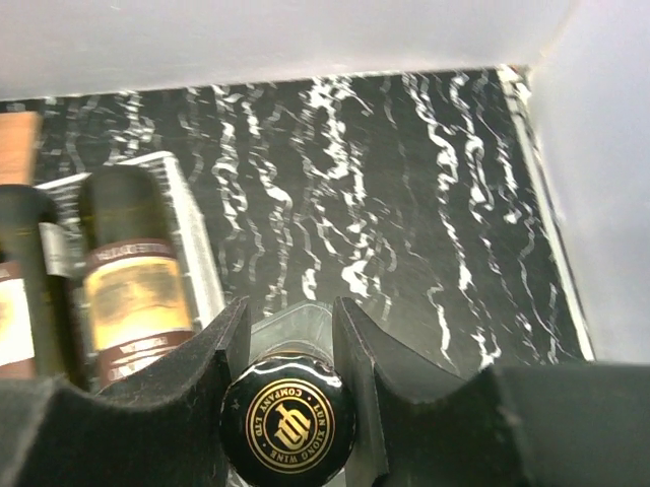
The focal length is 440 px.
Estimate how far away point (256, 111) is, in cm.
58.6
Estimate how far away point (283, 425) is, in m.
0.09
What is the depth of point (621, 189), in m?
0.45
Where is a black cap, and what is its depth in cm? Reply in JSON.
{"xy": [286, 416], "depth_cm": 9.0}
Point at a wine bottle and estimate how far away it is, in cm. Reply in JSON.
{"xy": [140, 320], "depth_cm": 30.6}
